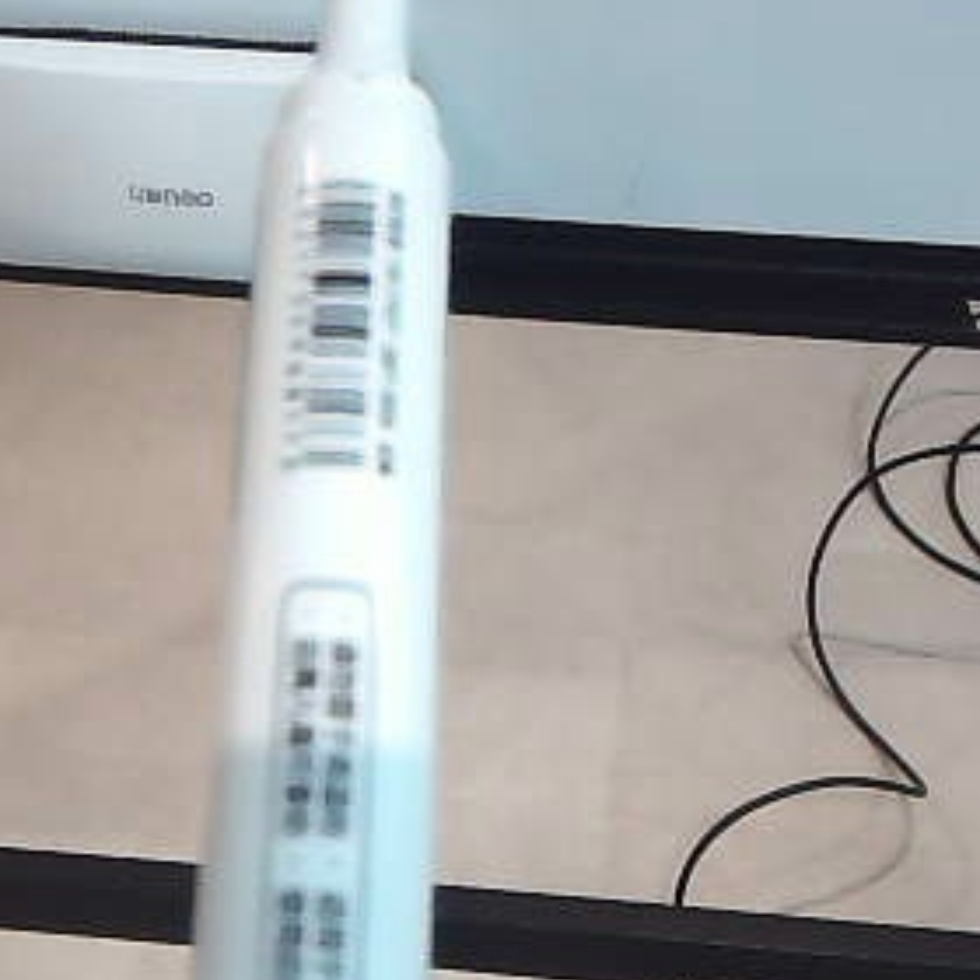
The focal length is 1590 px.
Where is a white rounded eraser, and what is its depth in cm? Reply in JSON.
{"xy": [124, 155], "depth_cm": 41.3}
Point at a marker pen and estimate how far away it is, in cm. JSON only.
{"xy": [327, 582], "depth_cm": 10.5}
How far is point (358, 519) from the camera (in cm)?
10.7
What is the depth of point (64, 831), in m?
1.164
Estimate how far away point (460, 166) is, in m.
0.436
